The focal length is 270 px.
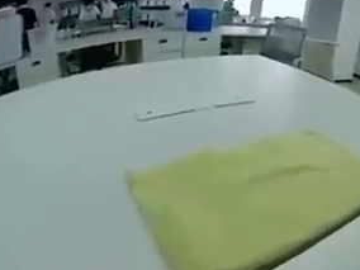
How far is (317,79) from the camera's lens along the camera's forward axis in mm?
927

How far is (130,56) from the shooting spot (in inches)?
111.97

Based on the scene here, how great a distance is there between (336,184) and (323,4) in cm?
469.6

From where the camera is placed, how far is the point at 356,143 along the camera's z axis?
458 millimetres

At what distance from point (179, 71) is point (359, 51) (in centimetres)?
506.7

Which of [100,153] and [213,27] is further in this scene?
[213,27]

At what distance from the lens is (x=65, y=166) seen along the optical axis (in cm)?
42.9

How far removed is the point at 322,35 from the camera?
3.937 meters

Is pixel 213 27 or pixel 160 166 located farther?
pixel 213 27

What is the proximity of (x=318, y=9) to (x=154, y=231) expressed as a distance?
16.086 ft

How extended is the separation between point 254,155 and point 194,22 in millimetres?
2679

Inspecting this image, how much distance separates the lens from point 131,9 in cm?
557.1

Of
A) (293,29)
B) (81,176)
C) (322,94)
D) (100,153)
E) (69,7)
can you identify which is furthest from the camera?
(69,7)

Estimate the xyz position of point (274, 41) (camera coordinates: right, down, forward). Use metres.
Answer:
(0.982, -1.080, 2.746)

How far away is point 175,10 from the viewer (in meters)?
2.987

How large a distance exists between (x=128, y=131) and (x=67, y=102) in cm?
32.7

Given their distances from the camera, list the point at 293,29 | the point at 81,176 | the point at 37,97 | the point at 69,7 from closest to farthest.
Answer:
1. the point at 81,176
2. the point at 37,97
3. the point at 293,29
4. the point at 69,7

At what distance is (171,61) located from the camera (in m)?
1.143

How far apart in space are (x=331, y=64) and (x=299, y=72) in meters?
3.305

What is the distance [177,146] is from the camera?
0.465 meters

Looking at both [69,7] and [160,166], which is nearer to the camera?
[160,166]

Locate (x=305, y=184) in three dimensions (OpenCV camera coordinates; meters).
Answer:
(0.174, 0.068, 0.341)

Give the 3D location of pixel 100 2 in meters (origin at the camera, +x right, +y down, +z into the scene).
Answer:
(-2.021, -3.057, 5.507)
